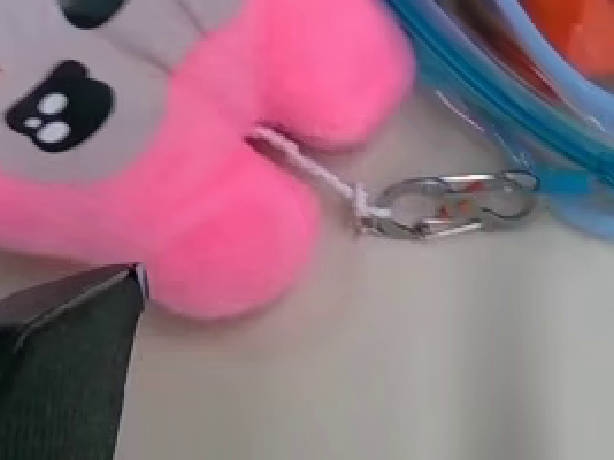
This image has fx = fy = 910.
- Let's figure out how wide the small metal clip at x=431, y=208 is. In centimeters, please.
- 1.2 centimeters
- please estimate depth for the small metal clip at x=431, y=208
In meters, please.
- 0.190 meters
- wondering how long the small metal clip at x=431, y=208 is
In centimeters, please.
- 3.6 centimeters
